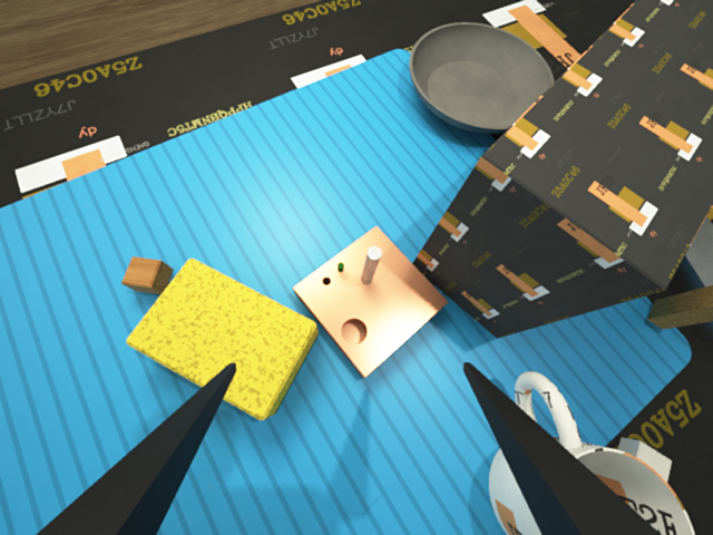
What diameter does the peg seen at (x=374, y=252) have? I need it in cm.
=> 0.9
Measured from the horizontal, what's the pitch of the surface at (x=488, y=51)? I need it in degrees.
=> 41
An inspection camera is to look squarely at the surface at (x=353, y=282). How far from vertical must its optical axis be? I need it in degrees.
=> 0
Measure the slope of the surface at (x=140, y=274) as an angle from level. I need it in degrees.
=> 0
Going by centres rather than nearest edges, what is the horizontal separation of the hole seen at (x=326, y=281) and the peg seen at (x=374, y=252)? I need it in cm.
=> 3.0
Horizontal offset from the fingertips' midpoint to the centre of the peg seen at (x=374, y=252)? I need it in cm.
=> 6.9
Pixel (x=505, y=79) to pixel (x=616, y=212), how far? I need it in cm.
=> 28.7
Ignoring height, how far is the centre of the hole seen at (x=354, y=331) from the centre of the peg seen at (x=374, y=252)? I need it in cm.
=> 4.0
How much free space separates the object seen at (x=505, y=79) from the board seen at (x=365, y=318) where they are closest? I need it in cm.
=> 12.9
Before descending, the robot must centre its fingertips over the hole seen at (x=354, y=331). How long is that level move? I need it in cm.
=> 2.9
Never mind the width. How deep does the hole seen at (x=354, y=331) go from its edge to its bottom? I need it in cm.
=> 1.6
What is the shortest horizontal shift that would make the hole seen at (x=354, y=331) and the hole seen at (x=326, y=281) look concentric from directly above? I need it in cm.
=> 4.2
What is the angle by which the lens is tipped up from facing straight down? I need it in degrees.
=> 21
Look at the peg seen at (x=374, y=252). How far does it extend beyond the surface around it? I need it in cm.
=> 5.0
